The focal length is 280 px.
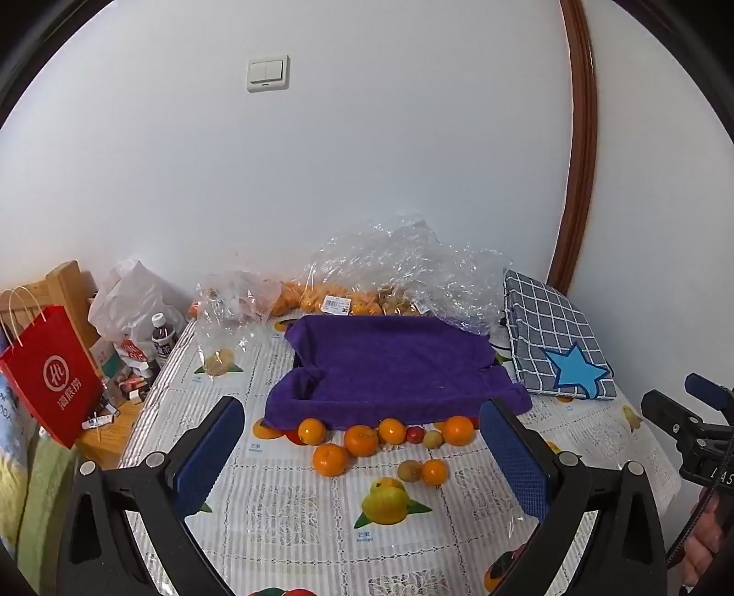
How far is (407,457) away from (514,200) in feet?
2.14

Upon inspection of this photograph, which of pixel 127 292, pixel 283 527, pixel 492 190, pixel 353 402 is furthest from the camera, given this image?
pixel 492 190

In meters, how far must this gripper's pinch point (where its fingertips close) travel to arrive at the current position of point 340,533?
0.22

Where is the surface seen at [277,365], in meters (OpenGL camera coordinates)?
(-0.142, -0.079, -0.453)

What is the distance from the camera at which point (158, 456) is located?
0.202 feet

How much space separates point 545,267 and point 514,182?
0.29 metres

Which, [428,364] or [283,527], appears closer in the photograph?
[283,527]

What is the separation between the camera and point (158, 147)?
0.44m

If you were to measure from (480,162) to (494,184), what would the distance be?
0.07 meters

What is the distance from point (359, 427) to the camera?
1.074 ft

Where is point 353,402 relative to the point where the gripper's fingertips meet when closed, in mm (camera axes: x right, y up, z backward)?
(-11, -74, -221)

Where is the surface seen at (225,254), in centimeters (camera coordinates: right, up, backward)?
(-33.1, 15.3, -61.1)

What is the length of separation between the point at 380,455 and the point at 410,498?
7.1cm

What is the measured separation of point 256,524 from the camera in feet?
0.75

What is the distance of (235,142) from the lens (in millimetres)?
478

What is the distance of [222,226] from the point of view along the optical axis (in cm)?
57.4

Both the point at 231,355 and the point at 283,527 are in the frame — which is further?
the point at 231,355

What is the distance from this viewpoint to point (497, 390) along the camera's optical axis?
39.6 centimetres

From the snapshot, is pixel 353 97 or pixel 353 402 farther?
pixel 353 97

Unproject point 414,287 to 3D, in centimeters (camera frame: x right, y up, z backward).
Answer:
(10.6, 6.4, -57.8)

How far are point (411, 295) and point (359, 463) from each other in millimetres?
361

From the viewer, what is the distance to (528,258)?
2.292ft

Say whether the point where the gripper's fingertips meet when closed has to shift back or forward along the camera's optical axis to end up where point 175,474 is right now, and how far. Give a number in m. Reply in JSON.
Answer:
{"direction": "back", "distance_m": 0.073}

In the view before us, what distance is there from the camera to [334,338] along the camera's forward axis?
51.1 centimetres

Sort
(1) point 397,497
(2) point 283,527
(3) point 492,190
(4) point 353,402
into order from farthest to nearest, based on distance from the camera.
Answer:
1. (3) point 492,190
2. (4) point 353,402
3. (1) point 397,497
4. (2) point 283,527

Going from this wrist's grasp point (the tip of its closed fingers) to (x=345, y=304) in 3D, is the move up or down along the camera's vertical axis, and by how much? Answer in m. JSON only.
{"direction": "up", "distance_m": 0.062}

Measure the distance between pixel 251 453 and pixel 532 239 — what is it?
0.81 m
